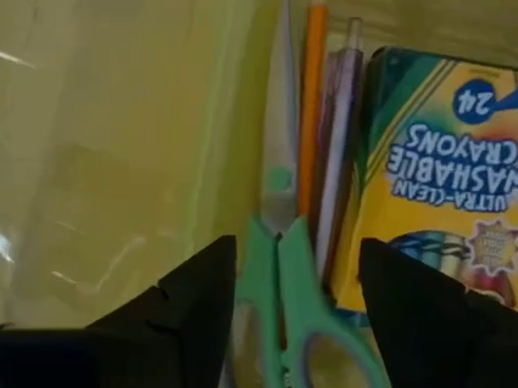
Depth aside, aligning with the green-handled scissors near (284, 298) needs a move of 0 cm left and 4 cm down.
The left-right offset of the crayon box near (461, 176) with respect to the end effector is 6 cm right.
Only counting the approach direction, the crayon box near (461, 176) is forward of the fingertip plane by 4 cm.
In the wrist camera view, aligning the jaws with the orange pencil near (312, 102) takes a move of 1 cm right and 3 cm up.
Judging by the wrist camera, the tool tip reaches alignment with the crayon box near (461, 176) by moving up.
